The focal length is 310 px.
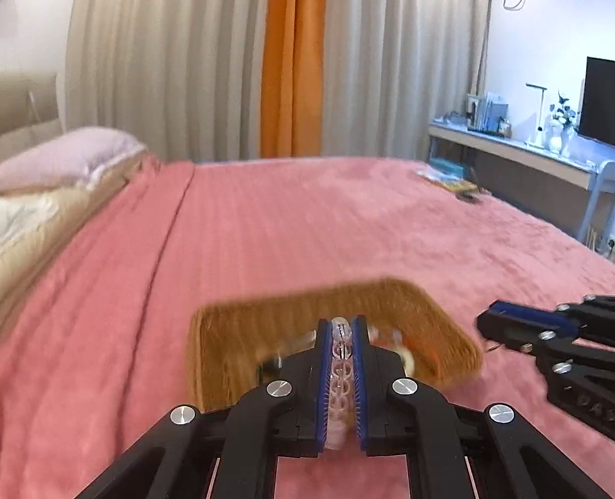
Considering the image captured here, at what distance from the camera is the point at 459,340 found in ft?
0.997

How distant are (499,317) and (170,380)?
1.103ft

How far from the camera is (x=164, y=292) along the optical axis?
47.1cm

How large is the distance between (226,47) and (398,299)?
190.0 cm

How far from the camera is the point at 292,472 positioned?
22.7cm

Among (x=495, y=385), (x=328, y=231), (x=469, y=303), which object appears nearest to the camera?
(x=495, y=385)

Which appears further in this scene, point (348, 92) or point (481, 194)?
point (348, 92)

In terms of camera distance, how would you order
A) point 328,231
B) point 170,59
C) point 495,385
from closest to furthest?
point 495,385 → point 328,231 → point 170,59

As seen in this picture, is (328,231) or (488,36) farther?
(488,36)

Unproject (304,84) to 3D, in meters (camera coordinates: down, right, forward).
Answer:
(-1.074, -0.045, 1.834)

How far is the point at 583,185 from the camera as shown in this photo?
0.994 metres

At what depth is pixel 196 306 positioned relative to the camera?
1.455ft

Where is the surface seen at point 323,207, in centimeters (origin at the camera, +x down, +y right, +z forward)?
(-11.3, 4.2, 83.7)

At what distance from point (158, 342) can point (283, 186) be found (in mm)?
745

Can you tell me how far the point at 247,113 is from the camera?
71.96 inches

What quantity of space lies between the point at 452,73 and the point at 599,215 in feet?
5.056

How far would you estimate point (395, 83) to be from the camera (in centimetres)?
193.5

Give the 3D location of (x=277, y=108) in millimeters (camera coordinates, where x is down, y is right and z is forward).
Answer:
(-910, -209, 1868)

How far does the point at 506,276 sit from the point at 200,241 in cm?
63.0

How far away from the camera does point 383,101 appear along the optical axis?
203.2 centimetres

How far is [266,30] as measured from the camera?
1604 millimetres

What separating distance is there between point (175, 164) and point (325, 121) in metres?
1.170

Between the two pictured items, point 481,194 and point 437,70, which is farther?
point 437,70
